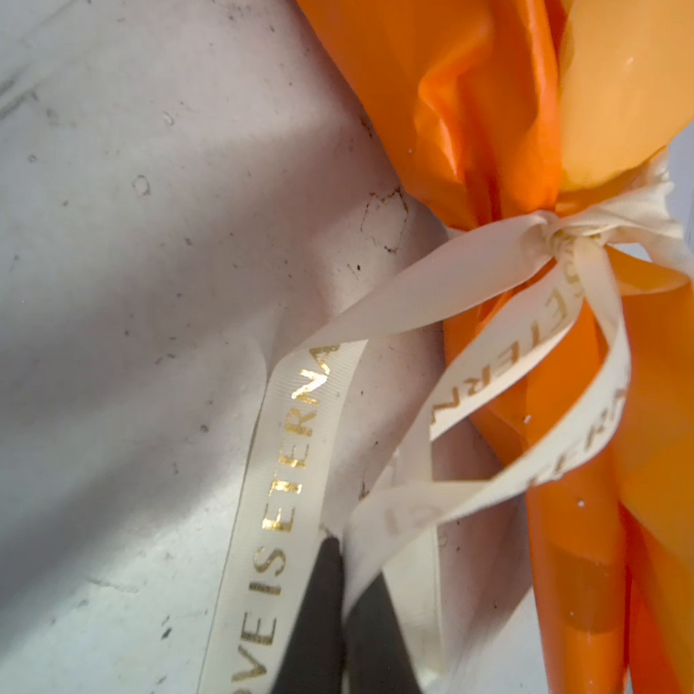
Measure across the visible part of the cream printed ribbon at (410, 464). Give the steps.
True size ≈ 16.6 cm
Edges: (200, 681), (665, 202)
Size in pixels = √((665 − 200)² + (681 − 202)²) = 668 px
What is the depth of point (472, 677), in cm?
20.4
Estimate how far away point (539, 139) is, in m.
0.108
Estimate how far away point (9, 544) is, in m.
0.095
